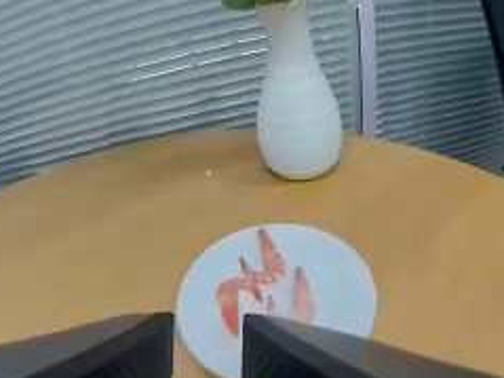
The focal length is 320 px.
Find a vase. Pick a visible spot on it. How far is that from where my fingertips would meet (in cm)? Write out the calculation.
Where the fingertips would meet: pixel (188, 309), depth ~ 10.7 cm
Vase: pixel (296, 115), depth ~ 33.4 cm
Ahead = object depth - fingertip depth = 33.4 - 10.7 = 22.7 cm
Right of the fingertips ~ 10.2 cm
Down from the fingertips ~ -10.2 cm
Total distance = sqrt(ahead**2 + right**2 + down**2) = sqrt(22.7**2 + 10.2**2 + (-10.2)**2) = 26.9 cm
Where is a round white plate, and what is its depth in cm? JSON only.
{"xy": [315, 256], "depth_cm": 25.6}
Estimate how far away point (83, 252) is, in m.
0.339
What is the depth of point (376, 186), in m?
0.328
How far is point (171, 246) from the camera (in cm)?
32.2
